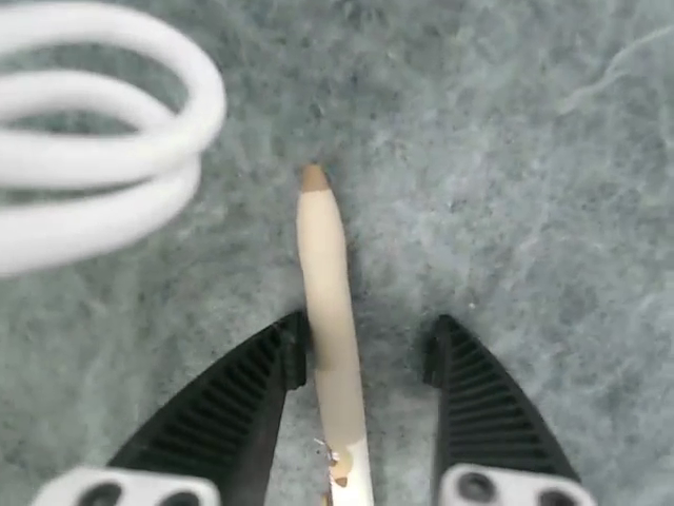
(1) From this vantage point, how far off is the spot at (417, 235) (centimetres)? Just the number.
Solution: 11.6
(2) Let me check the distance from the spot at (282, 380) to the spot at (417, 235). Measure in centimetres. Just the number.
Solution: 4.7
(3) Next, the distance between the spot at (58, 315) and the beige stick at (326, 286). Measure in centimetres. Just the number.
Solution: 6.5
